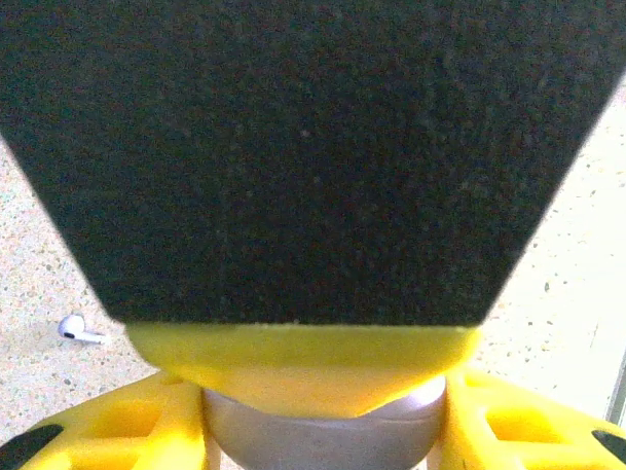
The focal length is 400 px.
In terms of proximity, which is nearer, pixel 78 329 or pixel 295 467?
pixel 295 467

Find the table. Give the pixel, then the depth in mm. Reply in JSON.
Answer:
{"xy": [26, 250], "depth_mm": 308}

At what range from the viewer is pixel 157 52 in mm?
31

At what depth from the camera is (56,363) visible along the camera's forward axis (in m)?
0.282

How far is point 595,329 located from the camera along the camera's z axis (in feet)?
0.706

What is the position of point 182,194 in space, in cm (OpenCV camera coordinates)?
(-1.1, -0.3, 3.5)

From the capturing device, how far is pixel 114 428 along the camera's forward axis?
0.220 feet

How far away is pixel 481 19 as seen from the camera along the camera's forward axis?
0.030 meters

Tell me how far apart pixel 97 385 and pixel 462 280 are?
0.987ft

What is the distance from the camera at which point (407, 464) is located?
0.233ft

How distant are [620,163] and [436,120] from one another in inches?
10.29

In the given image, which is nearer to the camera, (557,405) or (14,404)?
(557,405)

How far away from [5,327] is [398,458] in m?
0.335

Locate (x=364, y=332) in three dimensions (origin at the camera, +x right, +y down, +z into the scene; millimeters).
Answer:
(5, 10, 42)

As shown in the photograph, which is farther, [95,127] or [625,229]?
[625,229]

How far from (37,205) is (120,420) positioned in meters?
0.312

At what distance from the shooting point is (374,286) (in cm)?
3.9

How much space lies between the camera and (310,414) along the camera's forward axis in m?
0.062
